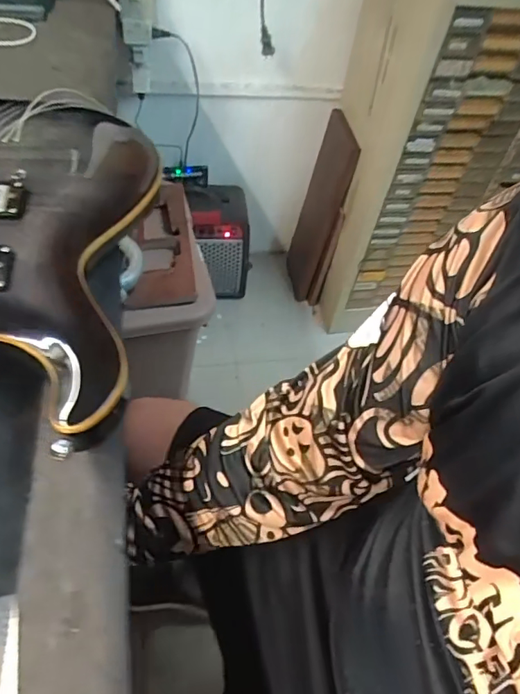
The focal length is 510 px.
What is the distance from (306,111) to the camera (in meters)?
1.322

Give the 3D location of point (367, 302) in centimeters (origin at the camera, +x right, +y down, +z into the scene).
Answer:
(30.0, -12.2, 141.3)

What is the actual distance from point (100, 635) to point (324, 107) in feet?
4.390

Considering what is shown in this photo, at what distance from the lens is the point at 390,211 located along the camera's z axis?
1.141m

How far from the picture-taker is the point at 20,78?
769mm

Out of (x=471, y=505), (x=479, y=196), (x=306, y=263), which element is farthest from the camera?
(x=306, y=263)

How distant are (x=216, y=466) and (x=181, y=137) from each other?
40.46 inches

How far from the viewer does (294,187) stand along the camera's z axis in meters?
1.525

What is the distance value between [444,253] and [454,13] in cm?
72.9

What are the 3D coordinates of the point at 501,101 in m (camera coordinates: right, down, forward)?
(0.465, -0.471, 0.977)

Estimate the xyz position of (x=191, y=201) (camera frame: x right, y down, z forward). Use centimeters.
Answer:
(-18.3, -38.9, 135.9)

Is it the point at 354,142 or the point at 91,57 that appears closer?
the point at 91,57

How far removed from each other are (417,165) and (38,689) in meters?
1.059

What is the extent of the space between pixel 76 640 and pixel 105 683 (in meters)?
0.030

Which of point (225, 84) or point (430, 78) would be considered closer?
point (430, 78)

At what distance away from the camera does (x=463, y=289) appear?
0.299m

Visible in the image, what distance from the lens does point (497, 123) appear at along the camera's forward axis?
1.004m

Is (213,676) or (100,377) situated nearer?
(100,377)

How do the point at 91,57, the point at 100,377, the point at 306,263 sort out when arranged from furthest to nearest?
the point at 306,263 → the point at 91,57 → the point at 100,377

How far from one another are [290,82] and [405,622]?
119.7cm

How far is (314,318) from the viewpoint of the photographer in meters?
1.491

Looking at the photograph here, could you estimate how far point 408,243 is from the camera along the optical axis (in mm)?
1242

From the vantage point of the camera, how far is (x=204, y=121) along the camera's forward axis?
1241mm
